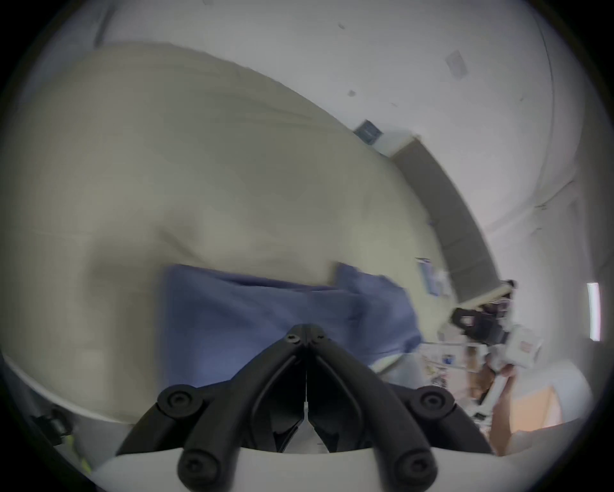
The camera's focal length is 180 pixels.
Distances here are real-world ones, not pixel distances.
[INFO] pixel (280, 278) ↔ pixel (180, 217) distance: 154 millimeters
[INFO] pixel (180, 217) depth value: 191 millimeters
[INFO] true distance pixel (405, 166) to pixel (395, 233): 927 millimeters
[INFO] camera range to pixel (167, 220): 178 millimeters
[INFO] further back: pixel (280, 278) or pixel (395, 233): Pixel (395, 233)
[INFO] depth to pixel (388, 192): 778 millimeters
[INFO] depth to pixel (293, 215): 313 millimeters
